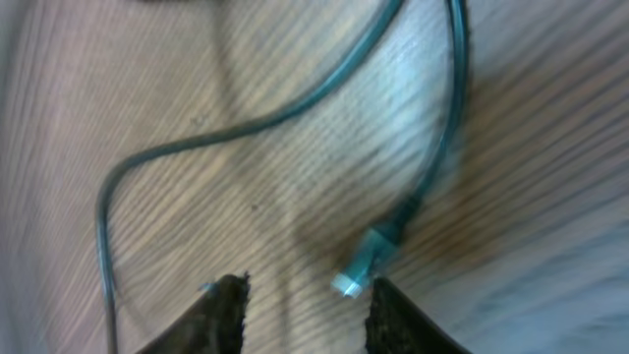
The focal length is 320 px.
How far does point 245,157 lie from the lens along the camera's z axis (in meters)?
0.129

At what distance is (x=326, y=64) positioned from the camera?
105 mm

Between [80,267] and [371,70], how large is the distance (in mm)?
228

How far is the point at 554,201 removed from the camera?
84 millimetres

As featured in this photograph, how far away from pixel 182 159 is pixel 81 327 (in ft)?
0.589

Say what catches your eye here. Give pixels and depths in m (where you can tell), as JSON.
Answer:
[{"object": "cable", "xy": [445, 146]}, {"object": "plug", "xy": [359, 270], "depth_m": 0.114}]

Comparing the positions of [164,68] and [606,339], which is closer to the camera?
[606,339]

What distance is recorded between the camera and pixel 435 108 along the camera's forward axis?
0.093 m

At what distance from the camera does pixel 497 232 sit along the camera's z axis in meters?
0.092

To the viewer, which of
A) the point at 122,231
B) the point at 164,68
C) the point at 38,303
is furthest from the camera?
the point at 38,303

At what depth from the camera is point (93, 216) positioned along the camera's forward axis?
190 mm

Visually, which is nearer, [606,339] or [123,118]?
[606,339]

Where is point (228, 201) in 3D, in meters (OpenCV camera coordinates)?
(-0.036, 0.011, 0.137)

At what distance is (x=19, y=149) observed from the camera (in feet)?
0.711

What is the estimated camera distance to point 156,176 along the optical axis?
156 millimetres

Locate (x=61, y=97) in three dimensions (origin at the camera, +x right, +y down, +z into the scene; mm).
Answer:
(-144, -44, 181)

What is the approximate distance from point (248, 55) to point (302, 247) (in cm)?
7.6

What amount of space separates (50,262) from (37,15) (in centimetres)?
16.6
